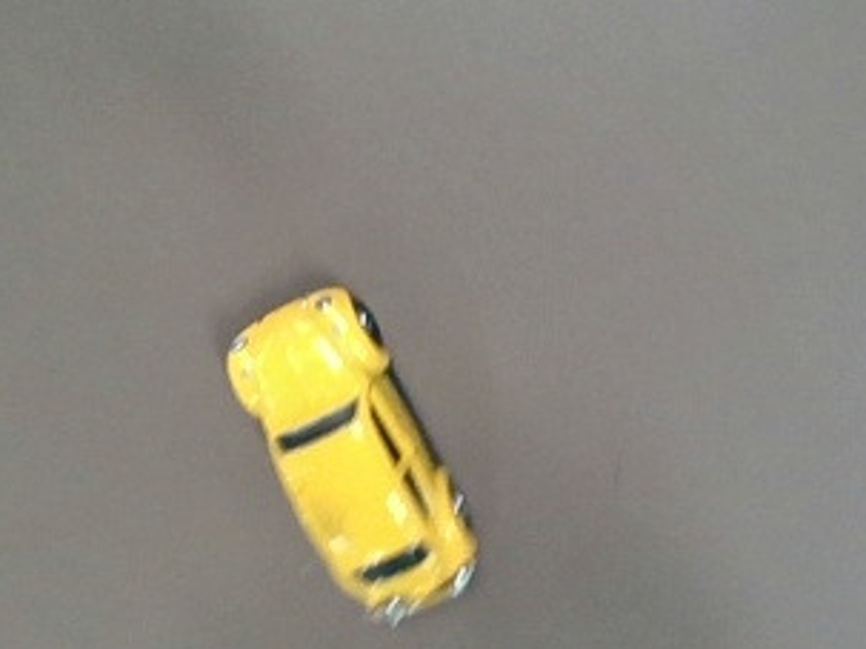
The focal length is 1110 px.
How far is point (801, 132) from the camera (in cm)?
33.5
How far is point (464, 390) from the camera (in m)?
0.36
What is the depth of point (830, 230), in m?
0.34
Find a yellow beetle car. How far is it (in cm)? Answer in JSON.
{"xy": [381, 510], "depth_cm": 33.8}
